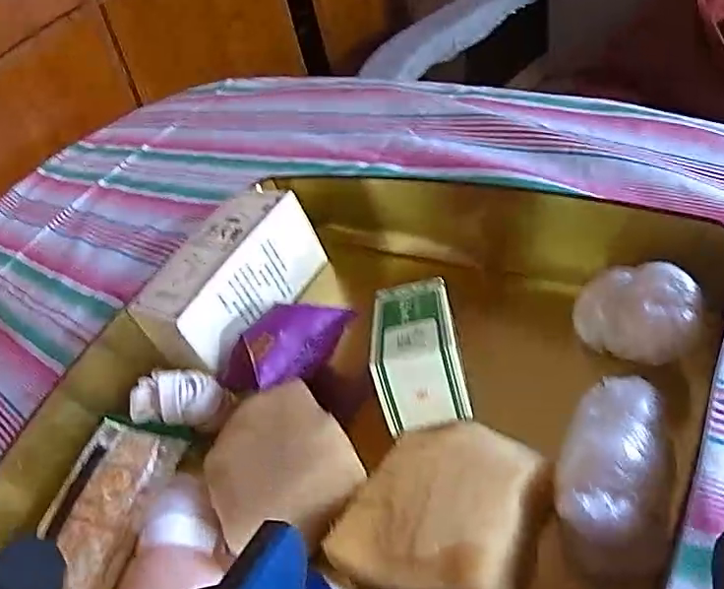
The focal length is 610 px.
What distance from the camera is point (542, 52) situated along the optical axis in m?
0.96

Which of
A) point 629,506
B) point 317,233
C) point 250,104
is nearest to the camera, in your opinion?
point 629,506

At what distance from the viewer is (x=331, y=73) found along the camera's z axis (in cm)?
120.0

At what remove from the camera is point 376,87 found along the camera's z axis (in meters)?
0.55

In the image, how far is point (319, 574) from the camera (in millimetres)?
183

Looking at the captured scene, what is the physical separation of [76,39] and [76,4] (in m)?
0.06

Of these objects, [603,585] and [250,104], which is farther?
[250,104]

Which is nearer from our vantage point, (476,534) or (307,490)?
(476,534)

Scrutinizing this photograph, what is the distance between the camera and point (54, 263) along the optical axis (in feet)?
1.65

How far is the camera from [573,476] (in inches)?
6.82

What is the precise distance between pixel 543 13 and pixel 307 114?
0.60 metres

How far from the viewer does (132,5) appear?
846mm

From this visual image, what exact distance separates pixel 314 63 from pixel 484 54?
1.189 feet

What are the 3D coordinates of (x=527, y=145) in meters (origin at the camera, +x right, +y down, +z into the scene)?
(0.109, -0.104, 0.397)

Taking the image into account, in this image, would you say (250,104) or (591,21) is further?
(591,21)

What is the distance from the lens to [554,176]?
364 millimetres

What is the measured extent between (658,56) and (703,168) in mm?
365

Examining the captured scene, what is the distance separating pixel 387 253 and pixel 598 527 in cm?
21.9

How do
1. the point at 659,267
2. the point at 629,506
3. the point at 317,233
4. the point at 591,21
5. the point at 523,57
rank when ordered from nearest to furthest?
the point at 629,506, the point at 659,267, the point at 317,233, the point at 591,21, the point at 523,57

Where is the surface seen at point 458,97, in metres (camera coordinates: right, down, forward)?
(0.074, -0.166, 0.486)

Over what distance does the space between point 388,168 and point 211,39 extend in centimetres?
73.0

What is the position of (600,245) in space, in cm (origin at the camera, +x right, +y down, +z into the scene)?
(10.9, -2.4, 26.6)

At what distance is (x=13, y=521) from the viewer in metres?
0.25
